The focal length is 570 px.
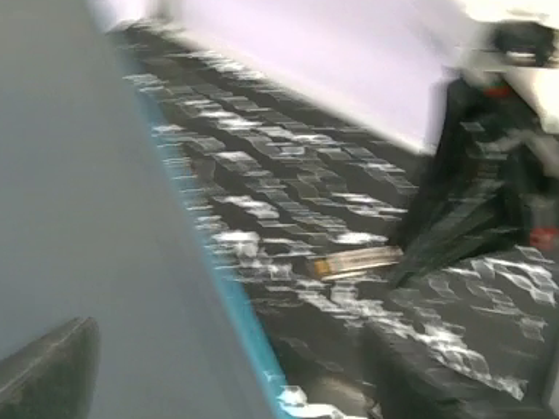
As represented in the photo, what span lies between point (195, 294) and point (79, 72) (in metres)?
0.18

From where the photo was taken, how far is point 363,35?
80.4 centimetres

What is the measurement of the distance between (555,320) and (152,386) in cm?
57.7

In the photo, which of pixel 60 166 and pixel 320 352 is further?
pixel 320 352

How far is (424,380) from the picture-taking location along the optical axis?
10.5cm

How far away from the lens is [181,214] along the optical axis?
0.30 metres

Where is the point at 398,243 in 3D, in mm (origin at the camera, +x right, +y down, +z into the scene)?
(71, 21, 348)

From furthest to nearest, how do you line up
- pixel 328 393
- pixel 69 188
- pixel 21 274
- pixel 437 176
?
pixel 328 393, pixel 437 176, pixel 69 188, pixel 21 274

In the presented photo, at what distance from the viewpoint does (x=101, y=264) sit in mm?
272

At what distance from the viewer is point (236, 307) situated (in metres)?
0.26

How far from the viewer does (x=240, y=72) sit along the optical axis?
85.3 cm

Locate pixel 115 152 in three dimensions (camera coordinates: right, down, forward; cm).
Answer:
(-9.3, -3.2, 32.0)

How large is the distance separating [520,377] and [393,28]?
460mm

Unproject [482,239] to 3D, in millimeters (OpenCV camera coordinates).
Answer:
(113, 17, 326)

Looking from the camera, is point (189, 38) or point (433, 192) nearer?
point (433, 192)

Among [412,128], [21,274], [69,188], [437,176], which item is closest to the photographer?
[21,274]

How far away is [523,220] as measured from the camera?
1.005 feet

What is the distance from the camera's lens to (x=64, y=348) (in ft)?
0.37

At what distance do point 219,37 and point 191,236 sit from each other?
0.67 meters

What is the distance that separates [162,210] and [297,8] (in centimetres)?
60.7

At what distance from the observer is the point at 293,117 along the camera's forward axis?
0.81m

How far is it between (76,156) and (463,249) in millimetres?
227

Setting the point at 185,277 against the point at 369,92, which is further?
the point at 369,92
